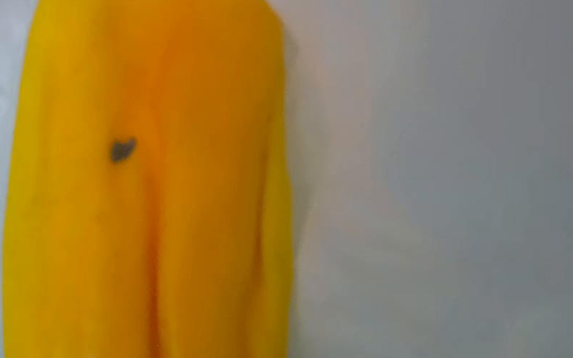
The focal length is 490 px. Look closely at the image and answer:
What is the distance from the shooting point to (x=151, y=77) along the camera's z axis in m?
0.070

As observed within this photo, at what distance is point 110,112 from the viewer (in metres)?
0.065

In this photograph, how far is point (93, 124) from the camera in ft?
0.209

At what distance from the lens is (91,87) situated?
6.4 centimetres

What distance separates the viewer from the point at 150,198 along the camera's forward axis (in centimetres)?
6.7

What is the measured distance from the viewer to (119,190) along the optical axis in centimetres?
6.5
